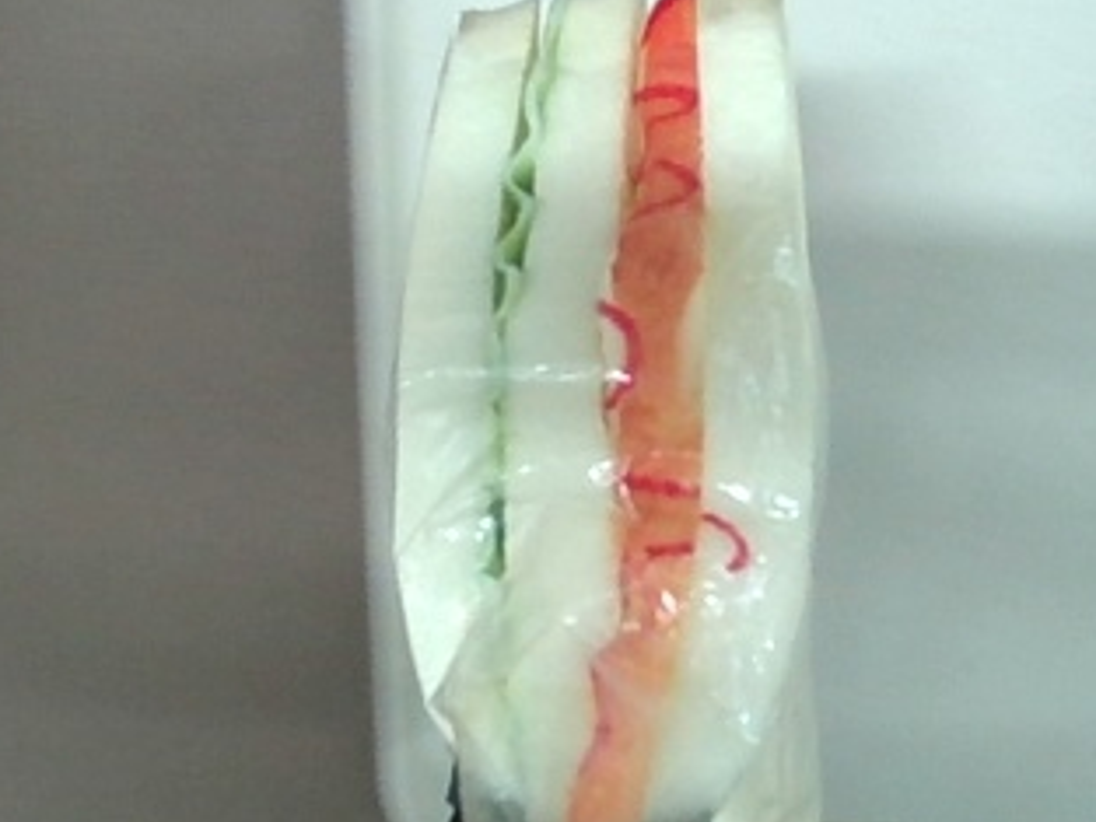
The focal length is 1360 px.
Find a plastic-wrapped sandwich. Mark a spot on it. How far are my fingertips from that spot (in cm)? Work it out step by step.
Where the fingertips would meet: pixel (598, 813), depth ≈ 16.3 cm
Plastic-wrapped sandwich: pixel (607, 411), depth ≈ 13.5 cm
Ahead = object depth − fingertip depth = 13.5 − 16.3 = -2.8 cm
Right of the fingertips ≈ 0.3 cm
Down from the fingertips ≈ -4.9 cm
Straight-line distance = √(ahead² + right² + down²) = √((-2.8)² + 0.3² + (-4.9)²) = 5.7 cm
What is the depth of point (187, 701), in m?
0.326
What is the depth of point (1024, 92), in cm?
28.2
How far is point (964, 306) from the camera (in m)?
0.295
